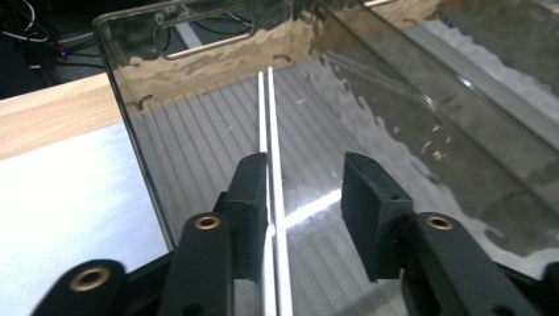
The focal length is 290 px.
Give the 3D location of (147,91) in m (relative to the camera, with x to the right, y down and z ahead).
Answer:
(-0.113, -0.057, 0.242)

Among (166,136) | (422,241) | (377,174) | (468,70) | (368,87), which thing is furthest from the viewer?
(468,70)

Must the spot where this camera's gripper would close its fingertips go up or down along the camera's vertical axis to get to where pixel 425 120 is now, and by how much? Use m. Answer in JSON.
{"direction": "up", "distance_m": 0.030}

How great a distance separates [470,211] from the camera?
0.538ft

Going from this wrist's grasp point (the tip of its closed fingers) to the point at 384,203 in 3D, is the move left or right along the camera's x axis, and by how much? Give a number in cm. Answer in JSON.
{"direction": "right", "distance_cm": 1.8}

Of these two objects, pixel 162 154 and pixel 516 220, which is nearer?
pixel 516 220

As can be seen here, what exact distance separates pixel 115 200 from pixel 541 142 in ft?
0.84

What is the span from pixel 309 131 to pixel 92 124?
0.631 ft

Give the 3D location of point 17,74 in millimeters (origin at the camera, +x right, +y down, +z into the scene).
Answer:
(-812, -261, 881)

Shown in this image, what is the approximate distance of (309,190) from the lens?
208 mm

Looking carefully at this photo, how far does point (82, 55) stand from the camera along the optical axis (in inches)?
49.42

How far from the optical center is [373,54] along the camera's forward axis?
187mm

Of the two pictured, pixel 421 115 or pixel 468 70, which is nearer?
pixel 421 115

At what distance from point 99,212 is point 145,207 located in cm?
3.0

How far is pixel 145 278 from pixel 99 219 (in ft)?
0.50

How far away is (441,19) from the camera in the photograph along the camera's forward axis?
345 mm

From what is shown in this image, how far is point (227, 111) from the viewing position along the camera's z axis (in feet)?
0.80

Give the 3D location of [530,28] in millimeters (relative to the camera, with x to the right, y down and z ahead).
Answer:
(229, -119, 259)

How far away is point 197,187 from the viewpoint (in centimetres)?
20.5

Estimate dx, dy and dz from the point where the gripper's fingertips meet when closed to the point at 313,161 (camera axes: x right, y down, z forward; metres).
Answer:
(0.016, -0.005, 0.108)

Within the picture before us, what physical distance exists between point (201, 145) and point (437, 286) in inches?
7.70

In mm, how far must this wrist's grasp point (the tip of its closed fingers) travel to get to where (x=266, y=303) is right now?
88

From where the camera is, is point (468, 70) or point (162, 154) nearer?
point (162, 154)

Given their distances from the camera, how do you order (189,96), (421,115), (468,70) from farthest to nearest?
(468,70) → (189,96) → (421,115)

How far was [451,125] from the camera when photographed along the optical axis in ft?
0.51

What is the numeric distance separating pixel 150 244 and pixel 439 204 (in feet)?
0.61

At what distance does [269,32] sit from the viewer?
10.14 inches
